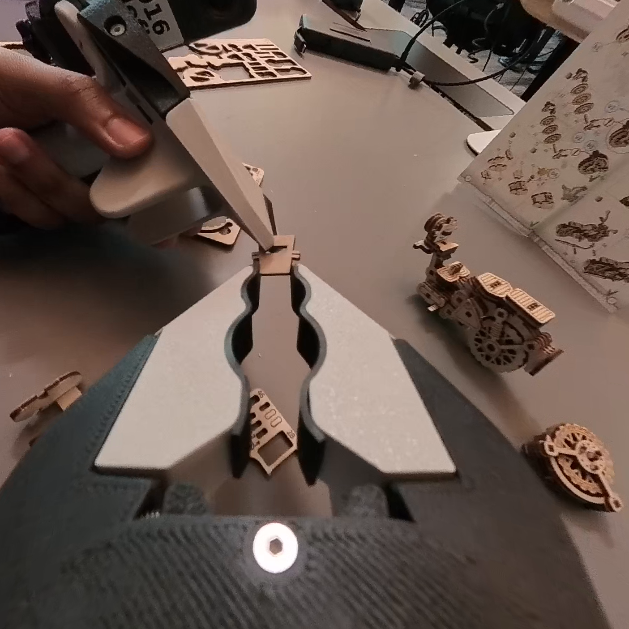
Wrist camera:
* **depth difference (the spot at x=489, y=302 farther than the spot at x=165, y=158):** 8.3 centimeters
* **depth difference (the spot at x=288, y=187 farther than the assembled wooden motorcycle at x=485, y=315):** 5.4 centimeters
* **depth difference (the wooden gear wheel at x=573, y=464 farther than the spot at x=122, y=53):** 7.9 centimeters
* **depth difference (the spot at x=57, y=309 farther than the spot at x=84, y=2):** 3.9 centimeters
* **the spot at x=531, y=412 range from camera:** 23.6 centimeters
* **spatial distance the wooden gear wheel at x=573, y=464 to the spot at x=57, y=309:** 27.9 centimeters
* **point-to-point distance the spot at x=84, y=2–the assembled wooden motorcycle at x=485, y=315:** 25.2 centimeters
